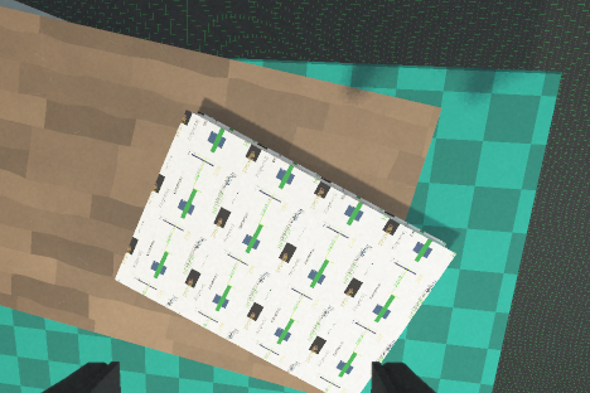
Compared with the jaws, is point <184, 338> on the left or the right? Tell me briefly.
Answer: Left, no doubt.
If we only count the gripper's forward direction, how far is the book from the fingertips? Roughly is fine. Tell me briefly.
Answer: 22cm ahead.
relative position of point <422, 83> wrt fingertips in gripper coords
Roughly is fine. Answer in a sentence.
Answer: The move is 11cm to the right, 13cm up and 22cm forward.
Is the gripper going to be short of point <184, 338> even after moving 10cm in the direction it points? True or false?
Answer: True
